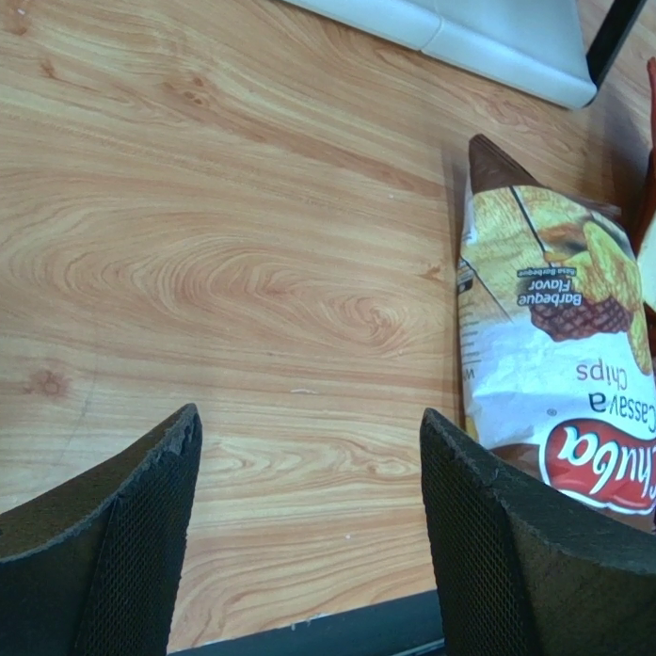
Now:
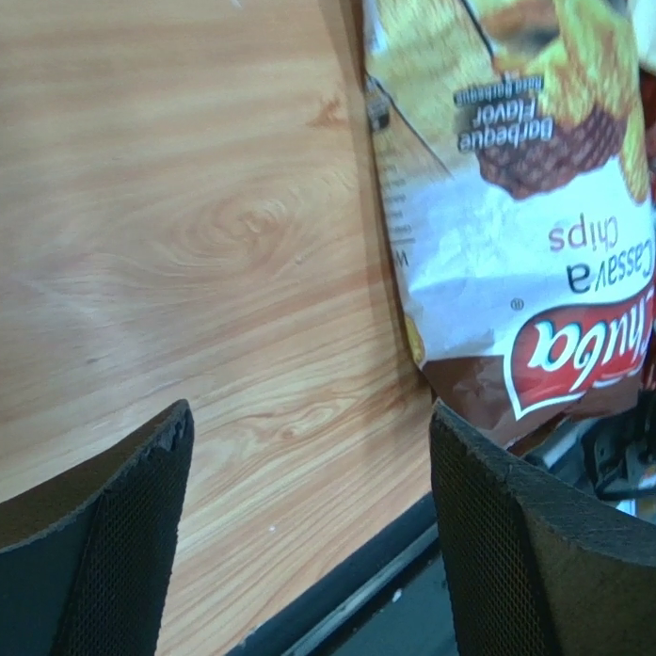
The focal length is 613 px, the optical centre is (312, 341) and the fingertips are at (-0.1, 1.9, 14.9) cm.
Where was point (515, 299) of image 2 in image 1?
[550, 409]
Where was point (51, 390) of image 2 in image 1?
[244, 359]
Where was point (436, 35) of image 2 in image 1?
[509, 237]
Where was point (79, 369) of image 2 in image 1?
[262, 355]
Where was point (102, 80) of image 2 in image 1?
[315, 207]
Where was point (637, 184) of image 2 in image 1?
[642, 359]
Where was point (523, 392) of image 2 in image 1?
[553, 477]
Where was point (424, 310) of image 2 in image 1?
[483, 410]
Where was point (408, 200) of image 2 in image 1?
[479, 334]
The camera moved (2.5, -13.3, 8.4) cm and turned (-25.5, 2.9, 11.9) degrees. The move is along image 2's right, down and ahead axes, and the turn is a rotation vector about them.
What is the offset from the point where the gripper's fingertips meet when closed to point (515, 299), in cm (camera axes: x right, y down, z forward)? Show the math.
Match in image 1: (550, 409)
Lens distortion: small
Corrected for the turn = (550, 409) rotated by (25.5, -2.9, -11.9) degrees = (510, 79)
Parallax in y = 79 - 299 = -220 px
Pixels from centre = 79 - 341 = -262 px
Depth = (focal length · move down - pixels from centre · move ahead) / parallax = (613 · (-13.3) - (-262) · 8.4) / (-220) = (-8152.9 - (-2200.8)) / (-220) = -5952.1 / (-220) = 27.1 cm
Right of the camera = (x - centre x) · depth / focal length = (515 - 312) · 27.1 / 613 = 9.0 cm
Down from the camera = (y - centre y) · depth / focal length = (299 - 341) · 27.1 / 613 = -1.9 cm
From the fingertips = (right, down, depth) - fingertips = (9.0, -1.9, 27.1) - (-0.1, 1.9, 14.9) = (9.1, -3.8, 12.2) cm
Between the fingers? no
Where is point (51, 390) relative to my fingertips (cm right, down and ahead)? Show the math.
Match in image 1: (244, 359)
Lens distortion: small
Corrected for the turn = (244, 359) rotated by (25.5, -2.9, -11.9) degrees = (180, 91)
Parallax in y = 91 - 390 = -299 px
Pixels from centre = 91 - 341 = -250 px
Depth = (focal length · move down - pixels from centre · move ahead) / parallax = (613 · (-13.3) - (-250) · 8.4) / (-299) = (-8152.9 - (-2100)) / (-299) = -6052.9 / (-299) = 20.2 cm
Right of the camera = (x - centre x) · depth / focal length = (51 - 312) · 20.2 / 613 = -8.6 cm
Down from the camera = (y - centre y) · depth / focal length = (390 - 341) · 20.2 / 613 = 1.6 cm
From the fingertips = (right, down, depth) - fingertips = (-8.6, 1.6, 20.2) - (-0.1, 1.9, 14.9) = (-8.5, -0.3, 5.3) cm
Between the fingers? no
